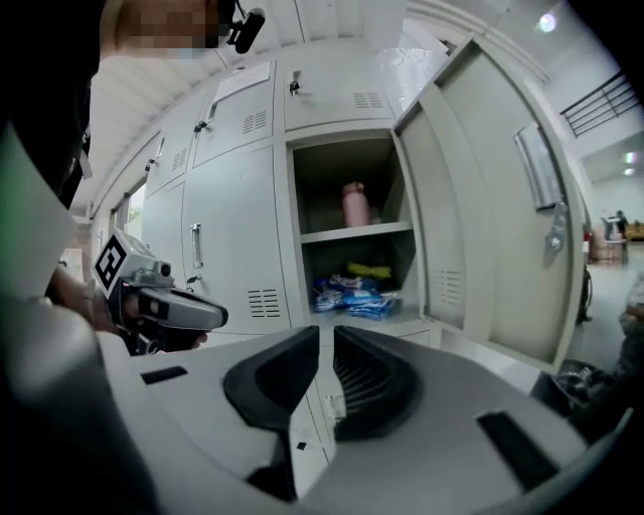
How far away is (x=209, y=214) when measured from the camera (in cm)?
31.2

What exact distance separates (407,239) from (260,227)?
0.405 metres

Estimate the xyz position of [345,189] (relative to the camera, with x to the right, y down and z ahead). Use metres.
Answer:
(0.061, -0.184, 0.412)

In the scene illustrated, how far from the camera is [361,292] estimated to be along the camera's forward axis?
385mm

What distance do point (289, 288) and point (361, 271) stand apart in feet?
1.150

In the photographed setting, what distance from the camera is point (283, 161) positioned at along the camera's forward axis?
0.971 ft

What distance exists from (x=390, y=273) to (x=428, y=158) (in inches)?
18.21

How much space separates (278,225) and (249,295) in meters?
0.163

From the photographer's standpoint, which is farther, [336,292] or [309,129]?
[336,292]

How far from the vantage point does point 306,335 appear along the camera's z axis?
0.095 m

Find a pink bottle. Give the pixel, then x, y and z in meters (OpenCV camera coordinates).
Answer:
(352, 204), at (0.077, -0.135, 0.401)

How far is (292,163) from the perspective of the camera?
0.312 meters

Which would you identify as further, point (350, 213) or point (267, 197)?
point (350, 213)

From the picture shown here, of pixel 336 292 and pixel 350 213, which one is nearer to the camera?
pixel 350 213

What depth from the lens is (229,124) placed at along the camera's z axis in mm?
311

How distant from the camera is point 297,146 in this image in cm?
31.0

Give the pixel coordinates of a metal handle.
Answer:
(539, 170)

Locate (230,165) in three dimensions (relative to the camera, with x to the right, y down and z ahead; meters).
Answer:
(-0.230, -0.218, 0.308)

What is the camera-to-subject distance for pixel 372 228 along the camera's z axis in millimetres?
339
